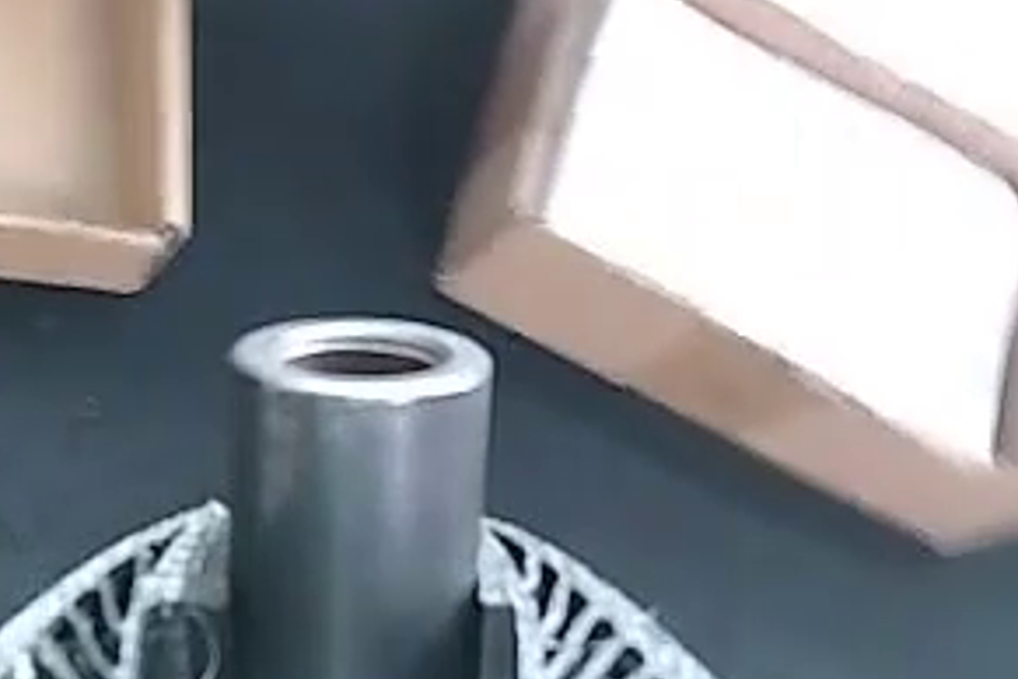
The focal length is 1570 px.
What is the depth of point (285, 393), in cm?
11.7
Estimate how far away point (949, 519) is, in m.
0.472
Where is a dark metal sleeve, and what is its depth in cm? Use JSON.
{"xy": [358, 432], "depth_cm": 11.5}
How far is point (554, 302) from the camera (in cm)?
42.2
